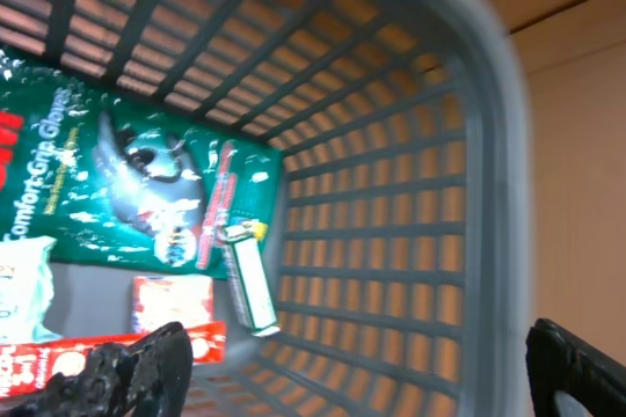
> Cropping in from just one edge, from which edge, top or bottom, would the green packet at (119,180) survive longer than the red-and-white crinkled plastic packet at (24,364)? Format: JSON
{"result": "bottom"}
> If the green packet at (119,180) were moved slightly leftward in the frame, would it get farther from the red-and-white crinkled plastic packet at (24,364) in the image? Format: JSON
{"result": "no"}
> Plotting raw top-origin pixel (x, y) centers on a standard y-up chart, which point sits nearer the chart's top, the green packet at (119,180) or the red-and-white crinkled plastic packet at (24,364)? Format: JSON
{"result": "the red-and-white crinkled plastic packet"}
> Suppose the picture is mirrored left-to-right. Is the green packet at (119,180) then to the right or left of the red-and-white crinkled plastic packet at (24,364)? Format: JSON
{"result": "left"}
